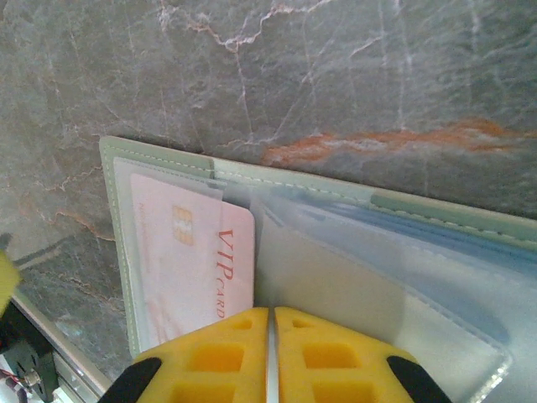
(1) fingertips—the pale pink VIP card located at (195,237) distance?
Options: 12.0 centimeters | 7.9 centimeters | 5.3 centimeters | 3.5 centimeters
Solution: 3.5 centimeters
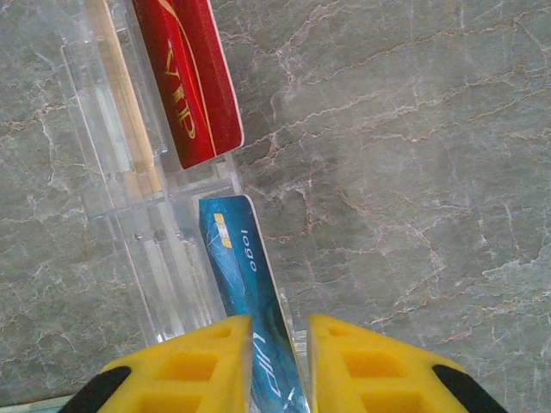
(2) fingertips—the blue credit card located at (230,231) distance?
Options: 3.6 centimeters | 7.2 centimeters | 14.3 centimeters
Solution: 3.6 centimeters
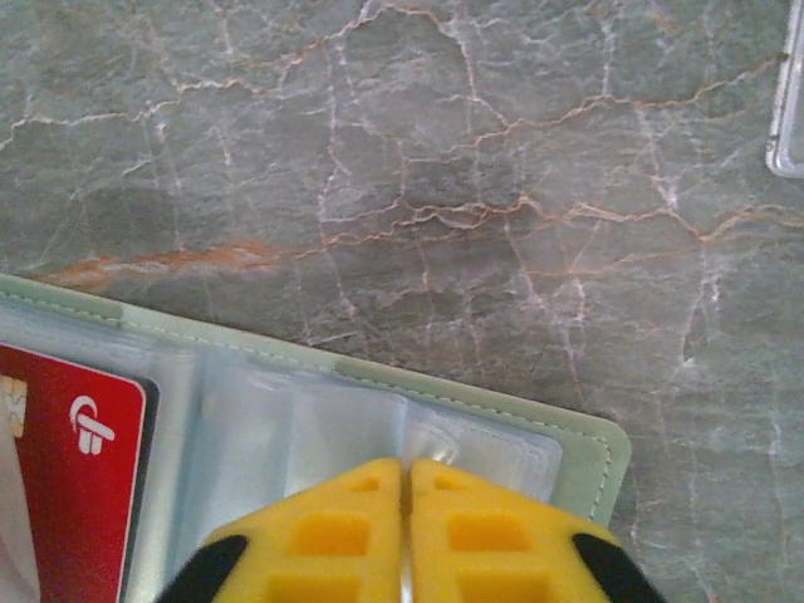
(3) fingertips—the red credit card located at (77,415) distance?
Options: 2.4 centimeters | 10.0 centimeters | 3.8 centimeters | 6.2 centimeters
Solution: 6.2 centimeters
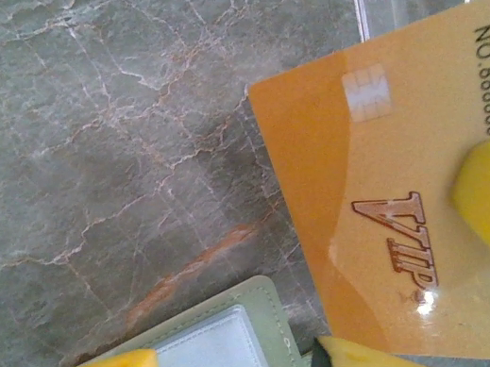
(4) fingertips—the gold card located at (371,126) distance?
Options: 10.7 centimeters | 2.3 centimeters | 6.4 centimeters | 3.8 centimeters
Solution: 6.4 centimeters
